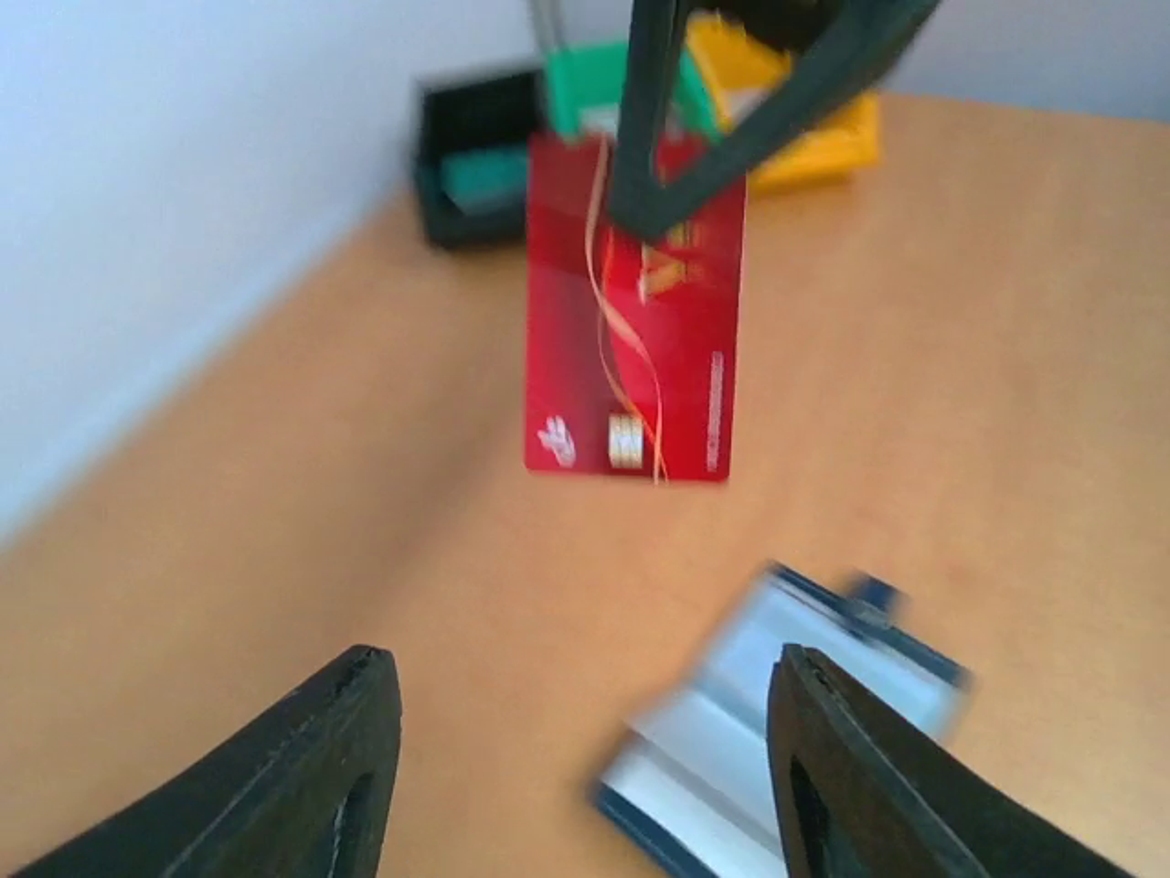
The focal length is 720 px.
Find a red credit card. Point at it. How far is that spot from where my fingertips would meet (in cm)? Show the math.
Where the fingertips would meet: at (584, 687), depth ≈ 9.5 cm
Red credit card: at (631, 319), depth ≈ 17.9 cm
Ahead = object depth − fingertip depth = 17.9 − 9.5 = 8.4 cm
Right of the fingertips ≈ 1.2 cm
Down from the fingertips ≈ -6.2 cm
Distance = √(ahead² + right² + down²) = √(8.4² + 1.2² + (-6.2)²) = 10.5 cm
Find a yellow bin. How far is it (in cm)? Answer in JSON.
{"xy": [737, 64], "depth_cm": 63.4}
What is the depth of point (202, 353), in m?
0.60
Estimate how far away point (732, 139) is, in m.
0.16
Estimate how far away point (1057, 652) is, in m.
0.33
